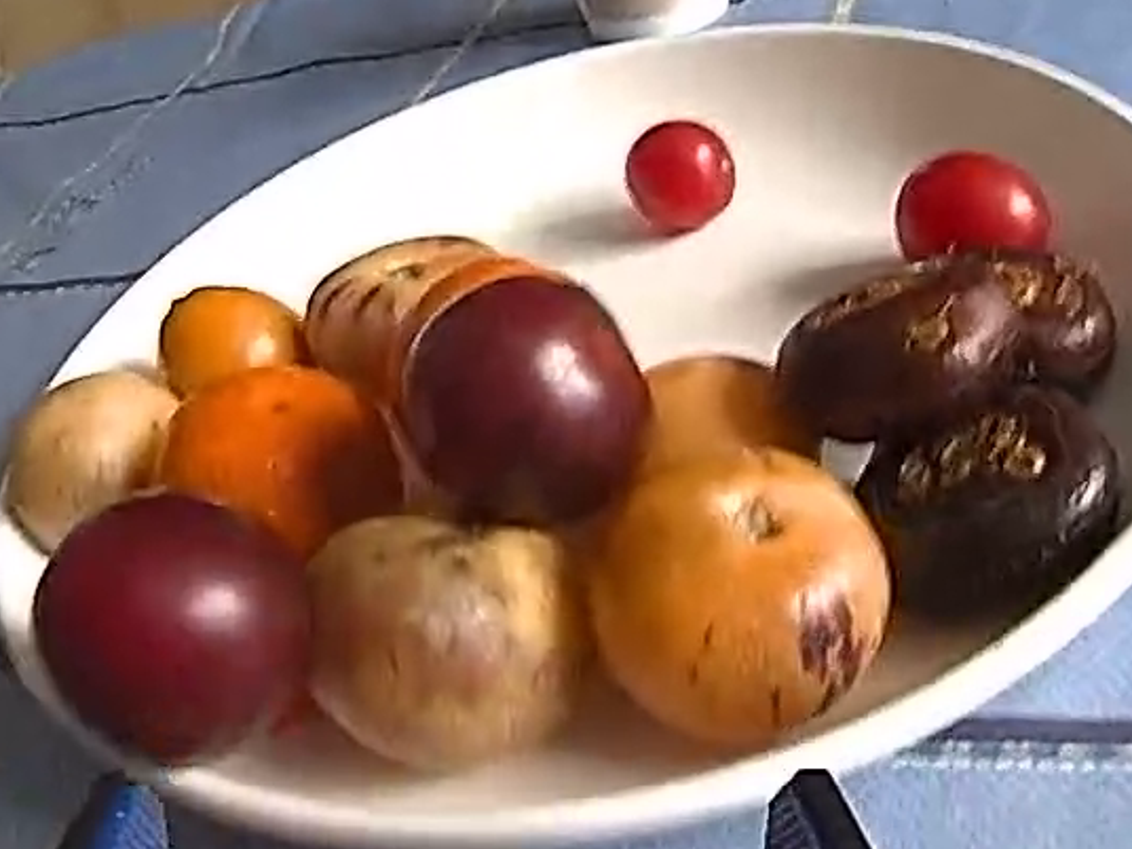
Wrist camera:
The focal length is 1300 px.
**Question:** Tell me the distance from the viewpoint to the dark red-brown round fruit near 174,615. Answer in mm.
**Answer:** 172 millimetres

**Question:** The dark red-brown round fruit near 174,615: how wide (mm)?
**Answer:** 38 millimetres

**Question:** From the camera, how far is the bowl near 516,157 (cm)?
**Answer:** 34.9 centimetres

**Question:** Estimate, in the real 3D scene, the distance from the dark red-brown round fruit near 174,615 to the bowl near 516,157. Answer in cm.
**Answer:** 21.2 centimetres

